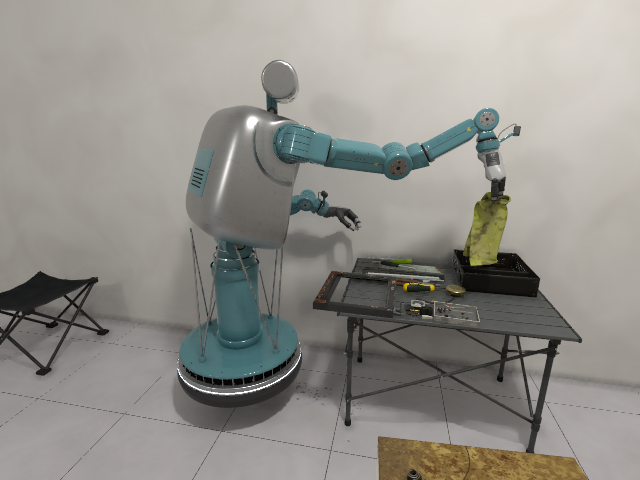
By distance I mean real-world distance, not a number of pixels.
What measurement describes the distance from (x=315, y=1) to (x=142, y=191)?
3.836 ft

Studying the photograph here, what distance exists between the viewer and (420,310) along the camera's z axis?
110.8 cm

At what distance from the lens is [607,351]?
148.4cm

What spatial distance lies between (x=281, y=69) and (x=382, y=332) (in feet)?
3.964

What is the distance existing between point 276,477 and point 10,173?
2.055 m

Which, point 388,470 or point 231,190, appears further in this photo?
point 231,190

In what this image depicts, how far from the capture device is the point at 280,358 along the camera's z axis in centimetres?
125.7

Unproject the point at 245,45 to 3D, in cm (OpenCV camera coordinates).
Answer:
(-30.7, -80.2, 146.3)

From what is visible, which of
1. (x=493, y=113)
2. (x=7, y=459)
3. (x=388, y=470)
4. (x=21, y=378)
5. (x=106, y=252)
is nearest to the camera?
(x=388, y=470)

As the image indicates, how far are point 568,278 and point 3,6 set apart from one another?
109.65 inches

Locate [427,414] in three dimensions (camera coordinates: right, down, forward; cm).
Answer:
(41.0, 66.6, 135.4)

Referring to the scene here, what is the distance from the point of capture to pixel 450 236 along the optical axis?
4.905ft

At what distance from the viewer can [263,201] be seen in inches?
42.50

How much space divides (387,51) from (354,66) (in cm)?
13.4

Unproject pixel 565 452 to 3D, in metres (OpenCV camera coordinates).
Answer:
(0.825, 0.714, 1.193)

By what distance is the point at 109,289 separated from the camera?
1988mm

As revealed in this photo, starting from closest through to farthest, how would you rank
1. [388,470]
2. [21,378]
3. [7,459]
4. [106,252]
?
[388,470], [7,459], [21,378], [106,252]

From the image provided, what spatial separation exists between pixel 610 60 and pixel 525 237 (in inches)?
26.09

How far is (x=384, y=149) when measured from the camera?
1.103 m

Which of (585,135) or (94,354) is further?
(94,354)

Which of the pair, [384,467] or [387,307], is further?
[387,307]

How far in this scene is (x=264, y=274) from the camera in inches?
68.62

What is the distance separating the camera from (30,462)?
3.785 feet
